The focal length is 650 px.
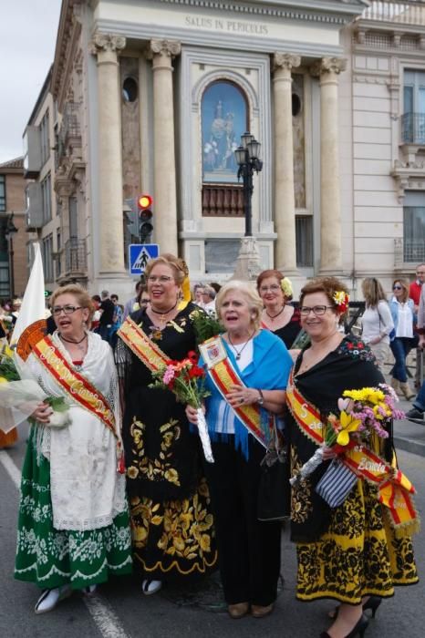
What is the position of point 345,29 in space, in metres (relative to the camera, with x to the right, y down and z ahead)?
(4.81, -10.49, 23.55)

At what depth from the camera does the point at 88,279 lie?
22.8m

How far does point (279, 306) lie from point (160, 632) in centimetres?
283

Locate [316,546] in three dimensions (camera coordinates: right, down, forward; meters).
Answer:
(0.55, 1.20, 3.44)

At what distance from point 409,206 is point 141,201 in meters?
15.3

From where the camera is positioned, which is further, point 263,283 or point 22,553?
point 263,283

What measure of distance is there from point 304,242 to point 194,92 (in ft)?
22.3

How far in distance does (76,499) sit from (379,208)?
22.3 m

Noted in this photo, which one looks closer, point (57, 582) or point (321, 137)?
point (57, 582)

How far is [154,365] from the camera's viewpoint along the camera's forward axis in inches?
157

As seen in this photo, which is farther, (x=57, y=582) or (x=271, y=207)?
(x=271, y=207)

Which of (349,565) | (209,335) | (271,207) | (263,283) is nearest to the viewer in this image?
(349,565)

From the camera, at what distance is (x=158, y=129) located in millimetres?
20656

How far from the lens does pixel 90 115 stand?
818 inches

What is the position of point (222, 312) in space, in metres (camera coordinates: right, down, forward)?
(0.06, -0.04, 3.75)

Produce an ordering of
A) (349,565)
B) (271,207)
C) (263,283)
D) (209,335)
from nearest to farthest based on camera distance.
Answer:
(349,565) < (209,335) < (263,283) < (271,207)

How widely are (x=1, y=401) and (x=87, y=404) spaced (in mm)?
511

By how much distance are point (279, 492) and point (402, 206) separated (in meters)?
22.8

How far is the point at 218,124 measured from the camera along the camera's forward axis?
21.7 meters

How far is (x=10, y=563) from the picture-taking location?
4699 millimetres

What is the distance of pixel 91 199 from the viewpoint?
2111 cm

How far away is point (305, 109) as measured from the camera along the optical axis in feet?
77.3

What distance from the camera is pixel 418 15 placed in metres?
25.0
